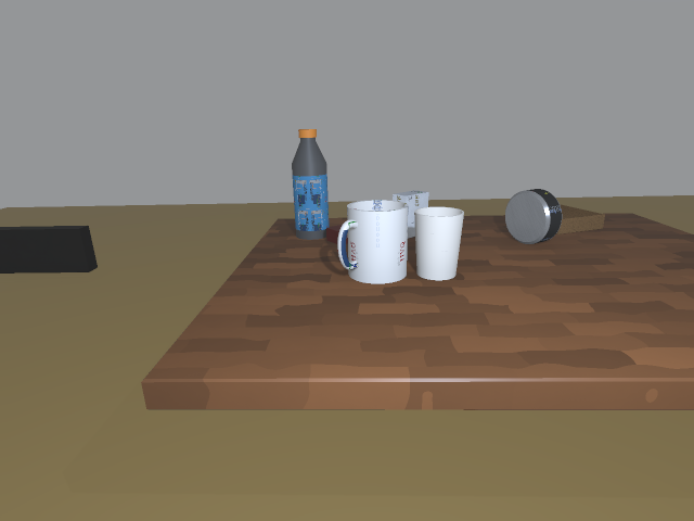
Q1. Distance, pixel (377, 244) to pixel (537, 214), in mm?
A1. 288 mm.

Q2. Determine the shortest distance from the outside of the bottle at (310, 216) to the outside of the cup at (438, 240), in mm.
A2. 218 mm.

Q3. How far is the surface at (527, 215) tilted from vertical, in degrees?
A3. 0 degrees.

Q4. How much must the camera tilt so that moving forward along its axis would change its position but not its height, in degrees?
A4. 18 degrees.

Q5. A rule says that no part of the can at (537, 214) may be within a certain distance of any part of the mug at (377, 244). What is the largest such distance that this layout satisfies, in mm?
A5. 229 mm.

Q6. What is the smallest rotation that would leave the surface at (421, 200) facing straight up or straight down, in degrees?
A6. 89 degrees.

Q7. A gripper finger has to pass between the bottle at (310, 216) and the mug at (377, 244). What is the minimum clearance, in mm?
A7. 162 mm.

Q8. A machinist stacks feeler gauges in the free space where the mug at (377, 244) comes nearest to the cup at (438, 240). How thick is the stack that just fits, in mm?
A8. 8 mm.

